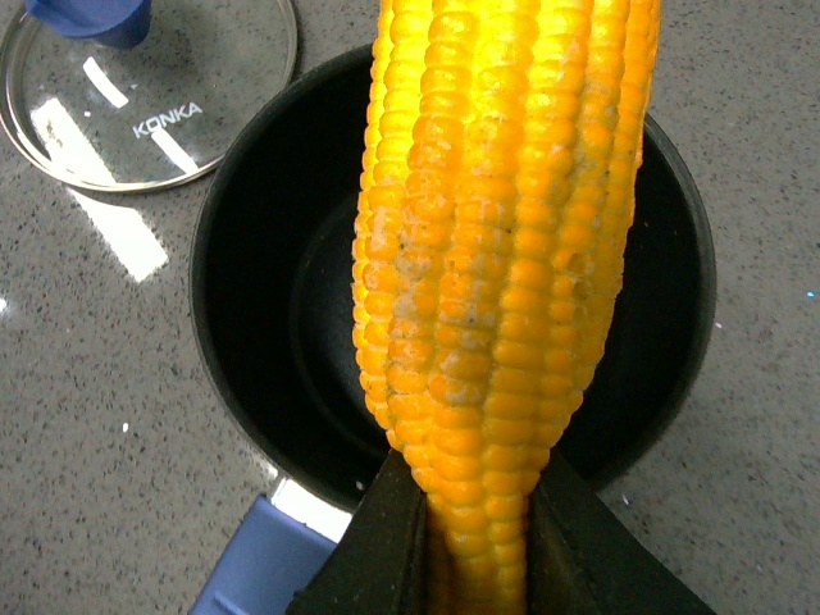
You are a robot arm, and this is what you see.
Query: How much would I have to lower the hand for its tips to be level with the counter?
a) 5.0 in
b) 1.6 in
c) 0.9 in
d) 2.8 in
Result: a
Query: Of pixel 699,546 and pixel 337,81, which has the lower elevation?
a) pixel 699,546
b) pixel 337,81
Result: a
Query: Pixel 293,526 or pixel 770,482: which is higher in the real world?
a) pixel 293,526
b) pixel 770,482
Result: a
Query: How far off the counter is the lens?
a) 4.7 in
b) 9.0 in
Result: b
